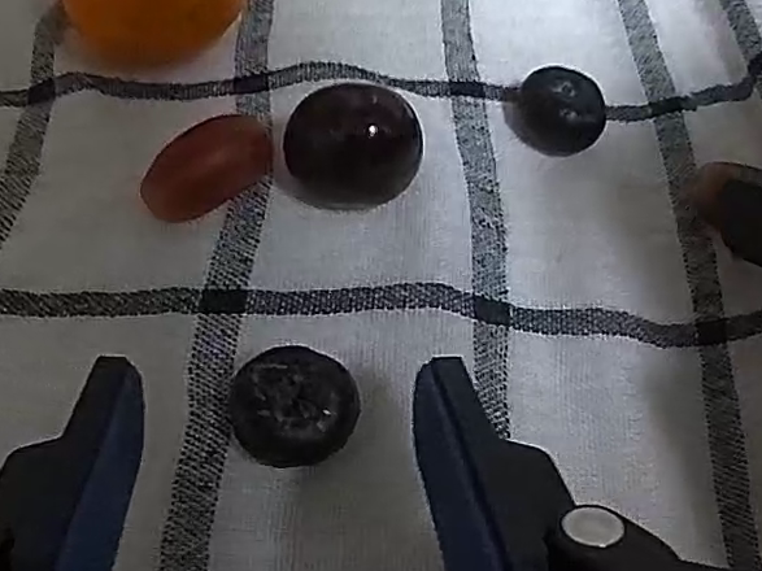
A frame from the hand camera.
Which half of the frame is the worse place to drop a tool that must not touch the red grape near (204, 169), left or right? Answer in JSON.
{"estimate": "left"}
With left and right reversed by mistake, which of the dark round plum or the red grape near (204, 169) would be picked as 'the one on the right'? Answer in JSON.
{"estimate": "the red grape"}
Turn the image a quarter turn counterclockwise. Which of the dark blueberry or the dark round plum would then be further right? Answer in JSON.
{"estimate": "the dark blueberry"}
